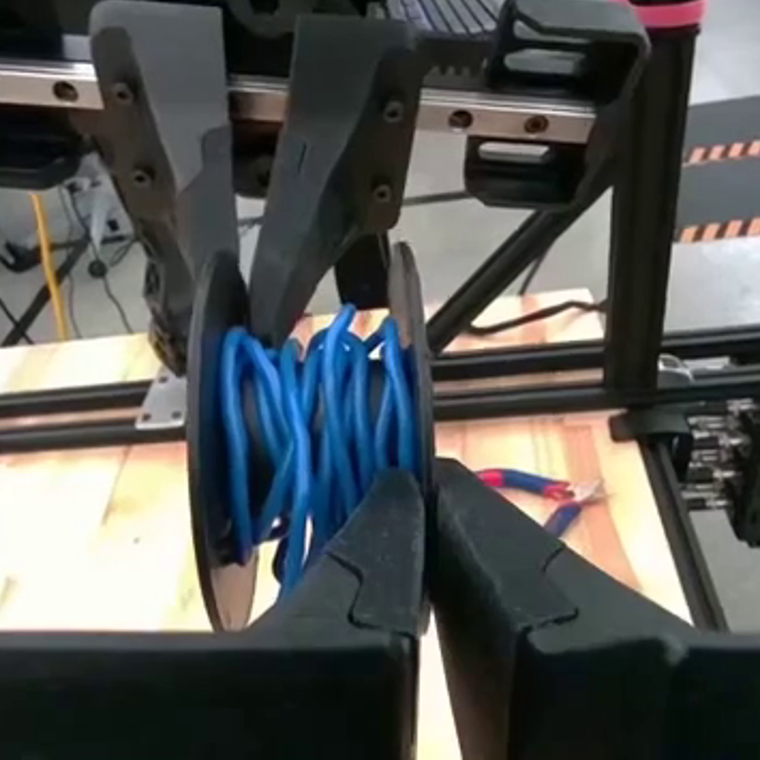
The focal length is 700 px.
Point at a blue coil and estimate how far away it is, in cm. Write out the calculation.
Pixel: (315, 384)
Endpoints: (227, 458), (417, 441)
Size in the image = sqrt((417 - 227)**2 + (458 - 441)**2) = 191 px
True size ~ 3.2 cm
Distance from the camera = focal length * true size / size in the image = 700 * 3.2 / 191 = 11.7 cm
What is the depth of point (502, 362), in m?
0.636
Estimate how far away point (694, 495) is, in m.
0.664
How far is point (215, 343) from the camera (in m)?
0.120
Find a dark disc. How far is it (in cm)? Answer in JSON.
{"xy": [221, 290], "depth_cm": 12.4}
